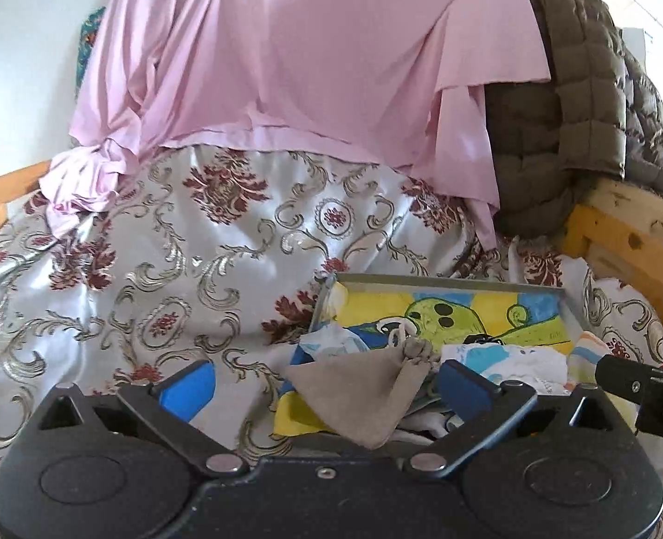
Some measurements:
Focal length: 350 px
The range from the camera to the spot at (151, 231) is 463 mm.
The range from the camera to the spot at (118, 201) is 534 mm.
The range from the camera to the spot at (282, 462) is 60 mm.
